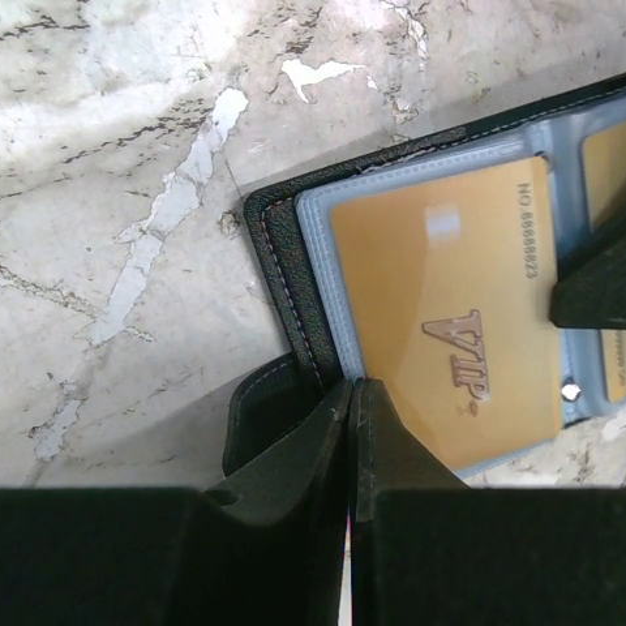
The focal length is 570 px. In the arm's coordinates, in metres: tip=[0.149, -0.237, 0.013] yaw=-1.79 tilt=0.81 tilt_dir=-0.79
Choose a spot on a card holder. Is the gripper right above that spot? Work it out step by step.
Card holder: at (313, 365)
Where the gripper would land: (343, 383)
Error right in the image: about -0.011 m
Error up in the image: about 0.009 m
Image right, in the arm's axes = (cos(yaw), sin(yaw)) = (cos(-1.79), sin(-1.79)) = (-0.217, -0.976)
Image up, in the arm's axes = (-sin(yaw), cos(yaw)) = (0.976, -0.217)
Move = error right * image right + error up * image up = -0.011 * (-0.217, -0.976) + 0.009 * (0.976, -0.217) = (0.011, 0.009) m
New position = tip + move = (0.149, -0.237) + (0.011, 0.009) = (0.160, -0.228) m
Length of the move = sqrt(0.011^2 + 0.009^2) = 0.014 m
Lined up (within 0.02 m)? 0.014 < 0.02, so yes
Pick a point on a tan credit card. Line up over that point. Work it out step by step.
Tan credit card: at (444, 240)
Where the gripper would land: (343, 383)
Error right in the image: about 0.021 m
Error up in the image: about 0.039 m
Image right, in the arm's axes = (cos(yaw), sin(yaw)) = (cos(-1.79), sin(-1.79)) = (-0.217, -0.976)
Image up, in the arm's axes = (-sin(yaw), cos(yaw)) = (0.976, -0.217)
Move = error right * image right + error up * image up = 0.021 * (-0.217, -0.976) + 0.039 * (0.976, -0.217) = (0.034, -0.029) m
New position = tip + move = (0.149, -0.237) + (0.034, -0.029) = (0.183, -0.266) m
Length of the move = sqrt(0.034^2 + (-0.029)^2) = 0.045 m
Lined up already (within 0.02 m)? 0.045 >= 0.02, so no
